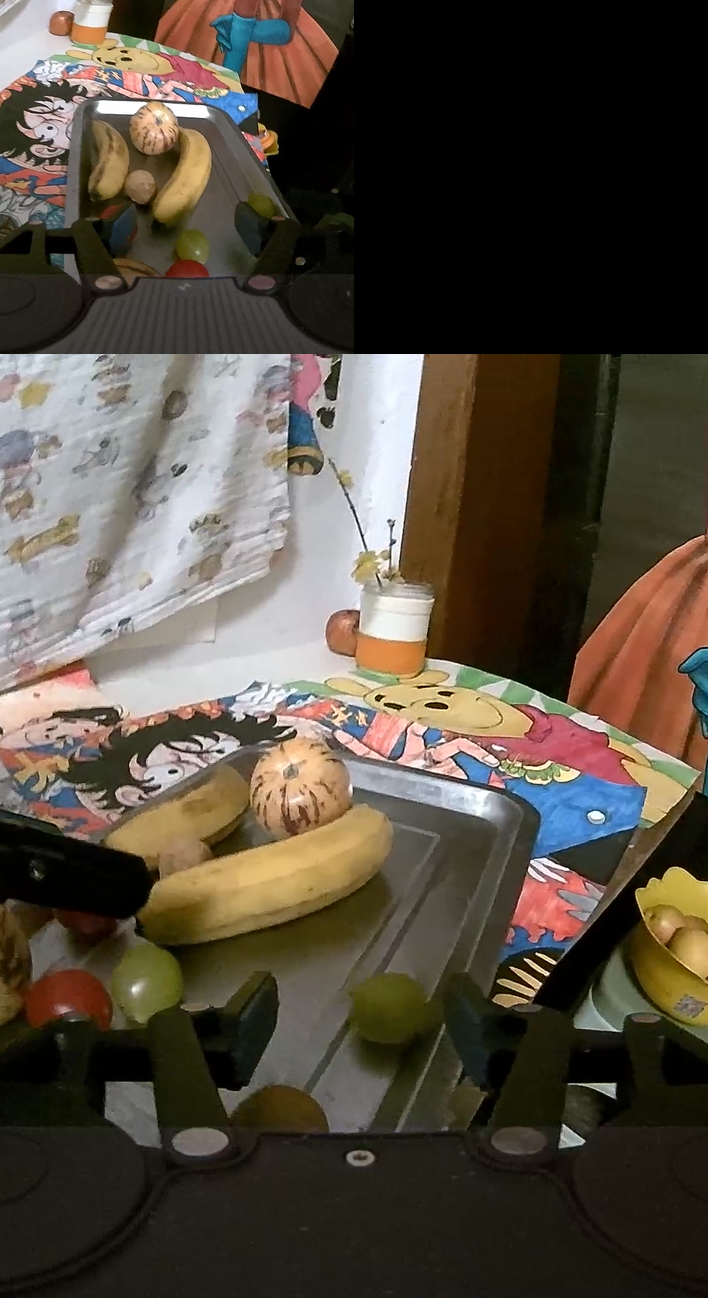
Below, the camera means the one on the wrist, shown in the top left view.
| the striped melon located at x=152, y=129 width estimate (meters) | 0.051 |
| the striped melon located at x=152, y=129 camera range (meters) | 0.251 |
